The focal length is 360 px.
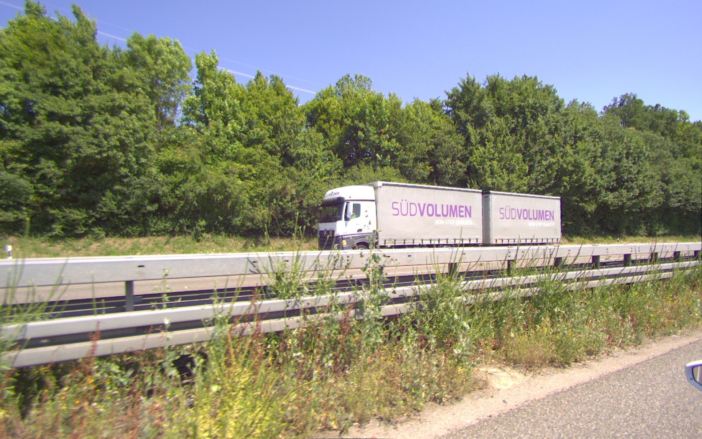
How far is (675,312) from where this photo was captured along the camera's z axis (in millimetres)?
6148

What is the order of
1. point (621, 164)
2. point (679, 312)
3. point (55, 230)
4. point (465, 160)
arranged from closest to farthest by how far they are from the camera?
point (679, 312)
point (55, 230)
point (465, 160)
point (621, 164)

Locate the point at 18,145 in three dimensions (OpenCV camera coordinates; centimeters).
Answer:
(-1829, -402, 1962)

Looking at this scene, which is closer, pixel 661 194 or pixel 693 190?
pixel 661 194

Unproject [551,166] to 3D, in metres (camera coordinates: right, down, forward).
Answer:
(22.14, -5.95, 40.31)

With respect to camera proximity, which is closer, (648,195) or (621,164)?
(621,164)

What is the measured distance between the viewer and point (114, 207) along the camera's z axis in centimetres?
2179

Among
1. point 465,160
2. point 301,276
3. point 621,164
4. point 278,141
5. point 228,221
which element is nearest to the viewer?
point 301,276

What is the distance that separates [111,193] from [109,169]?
1351 mm

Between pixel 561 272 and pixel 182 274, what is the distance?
18.4ft

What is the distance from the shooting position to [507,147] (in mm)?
38733

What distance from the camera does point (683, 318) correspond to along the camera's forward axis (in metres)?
5.96

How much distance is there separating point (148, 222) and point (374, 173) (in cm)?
1702

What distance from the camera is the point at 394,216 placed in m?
19.0

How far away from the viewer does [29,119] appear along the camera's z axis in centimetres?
2112

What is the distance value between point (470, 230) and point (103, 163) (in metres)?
22.4

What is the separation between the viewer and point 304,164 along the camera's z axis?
3085 cm

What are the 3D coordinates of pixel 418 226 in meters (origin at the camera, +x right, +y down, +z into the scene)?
(3.54, 0.23, 19.73)

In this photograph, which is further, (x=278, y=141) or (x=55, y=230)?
(x=278, y=141)

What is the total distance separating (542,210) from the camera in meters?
25.8

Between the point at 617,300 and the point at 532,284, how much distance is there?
79.3 inches

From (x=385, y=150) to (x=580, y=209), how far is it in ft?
96.6

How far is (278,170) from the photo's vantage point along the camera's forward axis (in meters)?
29.8
